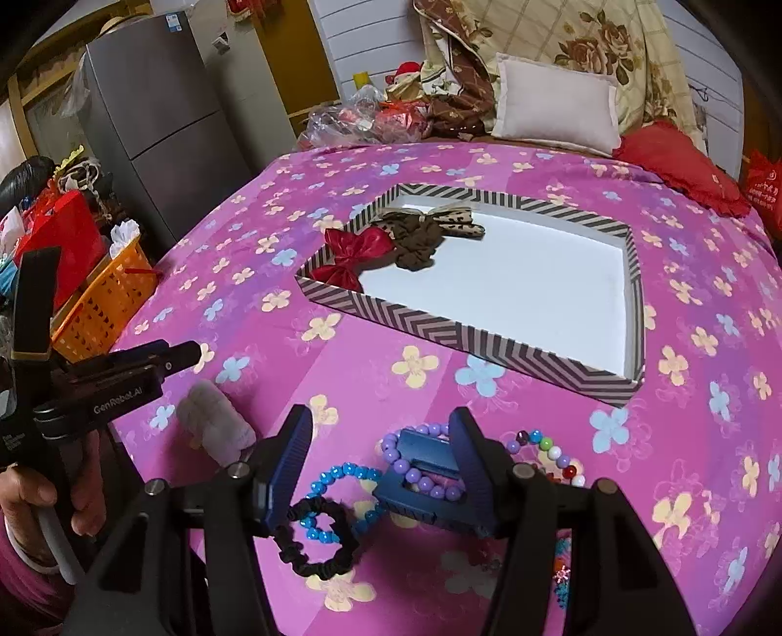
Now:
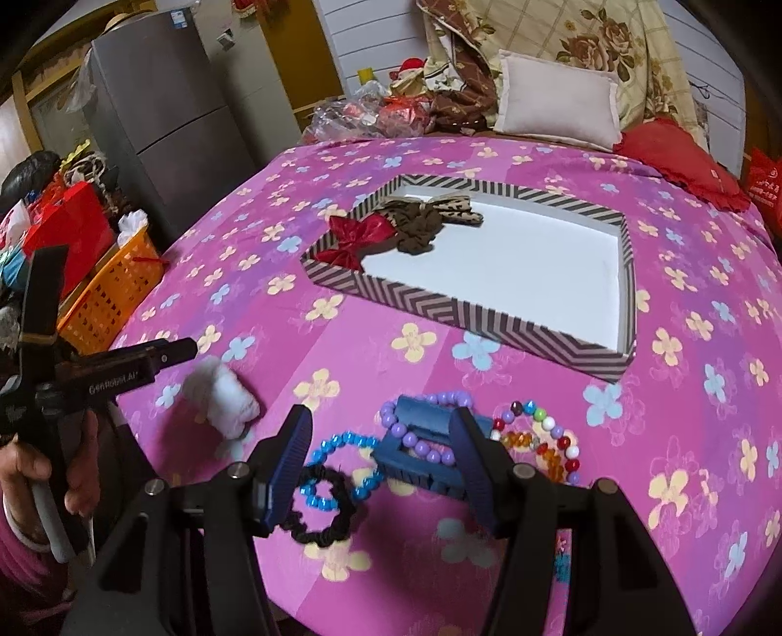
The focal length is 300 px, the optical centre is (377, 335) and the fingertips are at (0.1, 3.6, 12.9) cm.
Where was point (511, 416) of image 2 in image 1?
[516, 446]
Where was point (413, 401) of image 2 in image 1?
[416, 435]
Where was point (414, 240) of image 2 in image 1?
[414, 255]
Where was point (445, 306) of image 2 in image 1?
[448, 330]
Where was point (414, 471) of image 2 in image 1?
[418, 509]
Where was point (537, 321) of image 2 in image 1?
[545, 348]
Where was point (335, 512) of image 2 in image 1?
[337, 546]
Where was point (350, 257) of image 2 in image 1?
[347, 273]
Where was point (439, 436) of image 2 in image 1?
[443, 470]
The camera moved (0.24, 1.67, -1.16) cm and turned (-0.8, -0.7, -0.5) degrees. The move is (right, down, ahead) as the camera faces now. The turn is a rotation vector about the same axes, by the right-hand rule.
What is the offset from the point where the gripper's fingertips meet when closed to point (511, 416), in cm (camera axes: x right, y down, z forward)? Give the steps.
Same point in image 1: (516, 446)
Lens distortion: too large to triangulate
Estimated depth: about 18.5 cm
Right of the camera: about 9.2 cm
Down from the camera: about 5.6 cm
Offset = (right, down, depth) - fingertips = (9.2, 5.6, 18.5) - (0.1, 3.6, 12.9) = (9.1, 2.0, 5.6) cm
Would the fingertips close on that exact spot? no
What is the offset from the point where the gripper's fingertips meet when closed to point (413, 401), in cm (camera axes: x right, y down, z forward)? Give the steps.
Same point in image 1: (416, 435)
Lens distortion: too large to triangulate
Estimated depth: about 18.4 cm
Right of the camera: about 2.3 cm
Down from the camera: about 4.2 cm
Offset = (right, down, depth) - fingertips = (2.3, 4.2, 18.4) - (0.1, 3.6, 12.9) = (2.2, 0.6, 5.5) cm
Would the fingertips close on that exact spot? no
